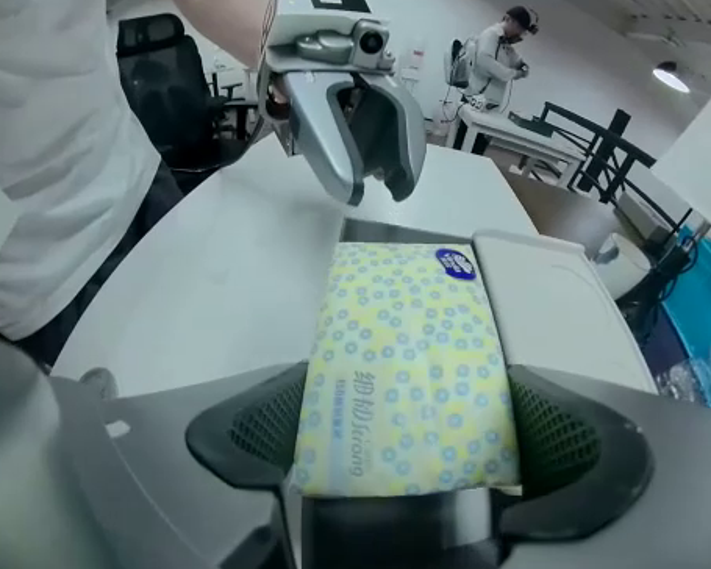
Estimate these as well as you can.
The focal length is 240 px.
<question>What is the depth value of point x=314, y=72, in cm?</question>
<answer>From where the picture was taken, point x=314, y=72 is about 12.6 cm away.</answer>
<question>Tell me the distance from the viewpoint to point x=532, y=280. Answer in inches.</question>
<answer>Relative to the camera, point x=532, y=280 sits at a depth of 6.5 in.</answer>
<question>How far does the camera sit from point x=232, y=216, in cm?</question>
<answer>Relative to the camera, point x=232, y=216 sits at a depth of 32.2 cm.</answer>
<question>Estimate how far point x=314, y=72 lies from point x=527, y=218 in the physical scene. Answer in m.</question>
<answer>As the crow flies, point x=527, y=218 to point x=314, y=72 is 0.430 m.</answer>
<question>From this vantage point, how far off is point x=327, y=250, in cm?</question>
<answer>Along the camera's viewing axis, point x=327, y=250 is 29.0 cm out.</answer>
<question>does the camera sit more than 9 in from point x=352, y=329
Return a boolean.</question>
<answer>False</answer>
